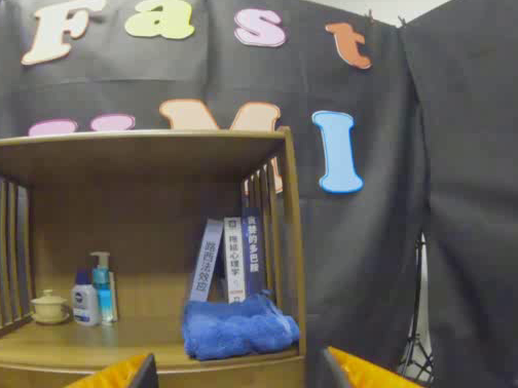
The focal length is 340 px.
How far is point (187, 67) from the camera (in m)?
0.944
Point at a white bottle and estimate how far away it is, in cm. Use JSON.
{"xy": [84, 304], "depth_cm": 64.1}
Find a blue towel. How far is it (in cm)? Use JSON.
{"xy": [230, 330], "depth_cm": 45.2}
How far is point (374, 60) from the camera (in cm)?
114.7
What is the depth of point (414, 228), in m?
1.084
